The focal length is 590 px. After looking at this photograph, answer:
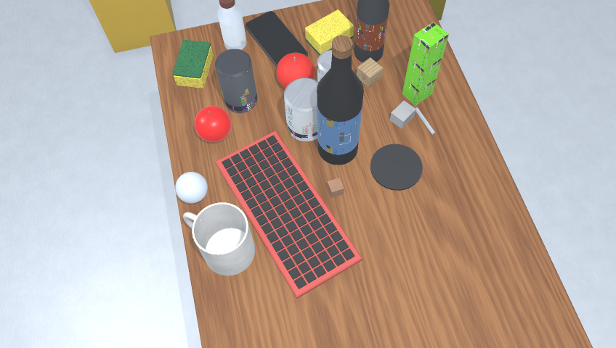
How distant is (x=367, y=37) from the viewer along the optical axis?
44.75 inches

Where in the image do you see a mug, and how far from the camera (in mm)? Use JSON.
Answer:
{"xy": [222, 236], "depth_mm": 1033}

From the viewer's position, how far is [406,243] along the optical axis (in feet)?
3.359

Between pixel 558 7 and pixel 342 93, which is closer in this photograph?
pixel 342 93

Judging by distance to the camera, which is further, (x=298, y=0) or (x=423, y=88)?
(x=298, y=0)

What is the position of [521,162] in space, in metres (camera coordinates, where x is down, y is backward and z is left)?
(-0.043, -2.118, -0.770)

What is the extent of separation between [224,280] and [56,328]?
114.5cm

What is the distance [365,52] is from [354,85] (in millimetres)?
283

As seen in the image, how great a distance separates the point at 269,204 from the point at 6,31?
6.438 feet

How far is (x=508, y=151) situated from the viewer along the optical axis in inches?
84.18

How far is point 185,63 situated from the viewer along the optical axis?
1.168 meters

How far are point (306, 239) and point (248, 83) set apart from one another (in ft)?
1.015

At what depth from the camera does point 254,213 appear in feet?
3.407

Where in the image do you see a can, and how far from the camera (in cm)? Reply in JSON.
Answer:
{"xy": [301, 109], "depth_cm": 102.7}

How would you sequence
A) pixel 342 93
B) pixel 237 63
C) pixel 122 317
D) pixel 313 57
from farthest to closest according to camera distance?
1. pixel 122 317
2. pixel 313 57
3. pixel 237 63
4. pixel 342 93

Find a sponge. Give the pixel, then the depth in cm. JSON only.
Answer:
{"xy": [327, 30], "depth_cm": 119.8}

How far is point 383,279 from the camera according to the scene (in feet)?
3.264

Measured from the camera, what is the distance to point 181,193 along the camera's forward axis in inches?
40.51

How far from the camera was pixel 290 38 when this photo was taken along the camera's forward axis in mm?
1232

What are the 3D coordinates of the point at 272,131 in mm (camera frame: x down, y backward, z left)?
(-82, -1136, 68)
